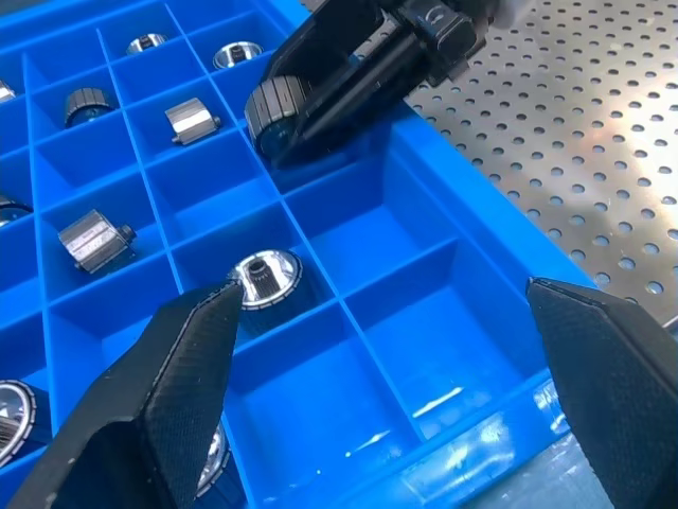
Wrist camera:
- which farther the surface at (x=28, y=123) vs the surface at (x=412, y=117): the surface at (x=28, y=123)
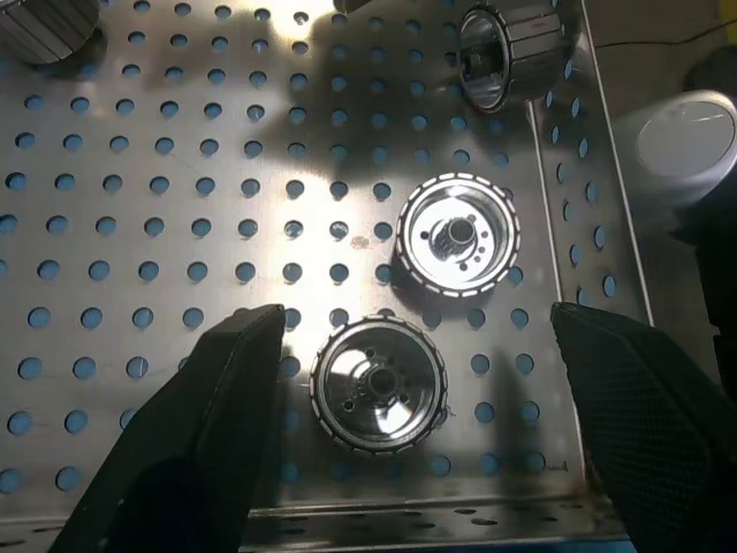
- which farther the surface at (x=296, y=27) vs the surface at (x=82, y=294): the surface at (x=296, y=27)
